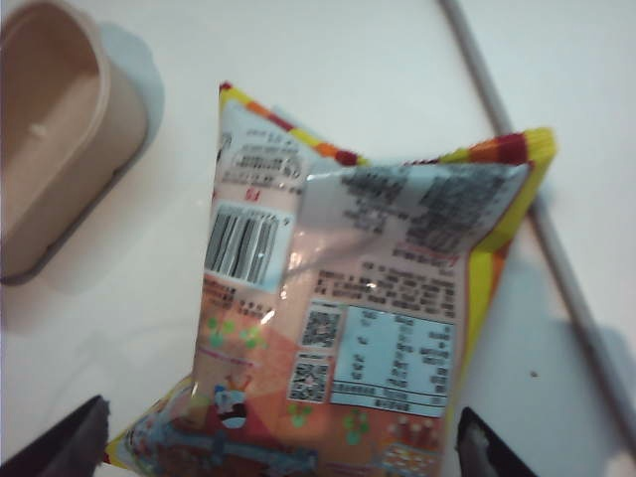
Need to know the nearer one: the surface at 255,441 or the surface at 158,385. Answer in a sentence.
Between the surface at 158,385 and the surface at 255,441, the nearer to the camera turns out to be the surface at 255,441.
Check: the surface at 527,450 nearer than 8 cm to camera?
no
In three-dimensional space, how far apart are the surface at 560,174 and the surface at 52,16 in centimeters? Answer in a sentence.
As the crow flies, the surface at 560,174 to the surface at 52,16 is 28.3 cm.
